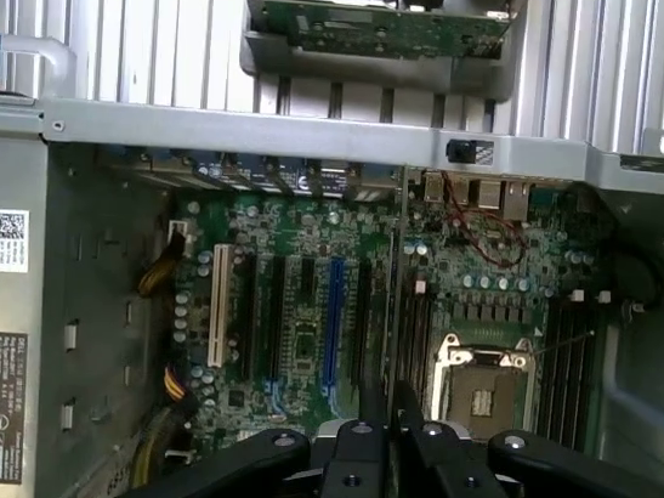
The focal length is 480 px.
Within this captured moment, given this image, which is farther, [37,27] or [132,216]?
[37,27]

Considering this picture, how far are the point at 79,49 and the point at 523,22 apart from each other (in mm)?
337

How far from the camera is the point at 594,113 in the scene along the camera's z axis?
14.54 inches

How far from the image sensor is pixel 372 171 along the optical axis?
23.5 centimetres

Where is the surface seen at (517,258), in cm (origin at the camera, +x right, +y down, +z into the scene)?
(13.9, 0.7, 35.1)

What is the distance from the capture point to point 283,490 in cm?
9.9

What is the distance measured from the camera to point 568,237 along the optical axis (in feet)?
1.152

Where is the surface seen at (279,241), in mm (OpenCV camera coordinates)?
(-38, -6, 349)

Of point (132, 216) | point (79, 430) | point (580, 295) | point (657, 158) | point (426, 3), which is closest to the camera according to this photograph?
point (657, 158)

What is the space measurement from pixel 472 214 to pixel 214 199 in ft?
0.619

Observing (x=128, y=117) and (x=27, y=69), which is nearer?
(x=128, y=117)

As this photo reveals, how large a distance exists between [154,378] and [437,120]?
0.281 metres

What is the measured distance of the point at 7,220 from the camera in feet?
0.655

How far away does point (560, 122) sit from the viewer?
0.369 m

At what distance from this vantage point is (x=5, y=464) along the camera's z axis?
7.96 inches

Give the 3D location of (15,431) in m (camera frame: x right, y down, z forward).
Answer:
(-0.133, 0.077, 0.202)

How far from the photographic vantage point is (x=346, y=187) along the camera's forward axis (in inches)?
10.47

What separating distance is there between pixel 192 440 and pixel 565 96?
38.8 centimetres

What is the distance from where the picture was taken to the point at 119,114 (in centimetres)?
19.5

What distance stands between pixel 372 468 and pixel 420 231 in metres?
0.272

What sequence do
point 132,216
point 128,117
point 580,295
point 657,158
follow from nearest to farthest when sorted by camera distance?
1. point 128,117
2. point 657,158
3. point 132,216
4. point 580,295

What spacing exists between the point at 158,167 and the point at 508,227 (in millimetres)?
245

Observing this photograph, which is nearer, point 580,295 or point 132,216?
point 132,216
